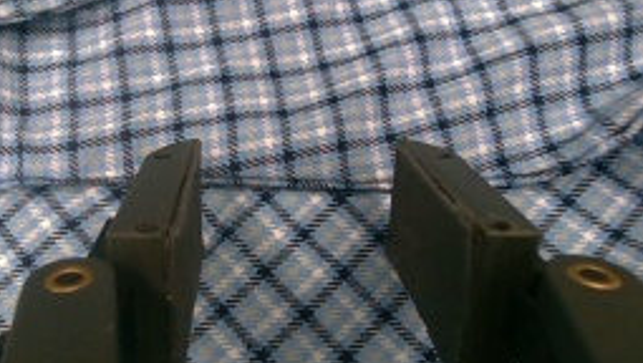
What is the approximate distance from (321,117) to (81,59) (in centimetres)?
5.2

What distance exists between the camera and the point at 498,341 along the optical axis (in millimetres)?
70

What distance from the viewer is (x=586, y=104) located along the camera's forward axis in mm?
119

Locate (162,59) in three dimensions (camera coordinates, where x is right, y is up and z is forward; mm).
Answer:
(-33, 26, 111)

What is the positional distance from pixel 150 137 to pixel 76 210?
20mm

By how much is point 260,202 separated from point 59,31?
0.058 meters

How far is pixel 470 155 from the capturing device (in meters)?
0.117

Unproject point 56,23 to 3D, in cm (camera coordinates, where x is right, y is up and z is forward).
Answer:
(-5.8, 3.5, 11.2)

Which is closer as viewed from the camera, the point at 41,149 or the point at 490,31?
the point at 41,149

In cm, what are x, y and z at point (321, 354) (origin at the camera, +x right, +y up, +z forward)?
(0.0, -3.1, 10.2)

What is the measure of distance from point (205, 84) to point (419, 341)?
0.212ft

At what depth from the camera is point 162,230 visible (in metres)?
0.066

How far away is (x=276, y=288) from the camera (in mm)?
104

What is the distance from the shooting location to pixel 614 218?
0.117 metres

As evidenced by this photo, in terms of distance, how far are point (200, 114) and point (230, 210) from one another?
0.066ft

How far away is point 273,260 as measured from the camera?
106 mm

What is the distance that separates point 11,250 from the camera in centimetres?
9.8

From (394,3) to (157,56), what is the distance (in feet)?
0.176

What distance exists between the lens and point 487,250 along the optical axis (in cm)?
6.6
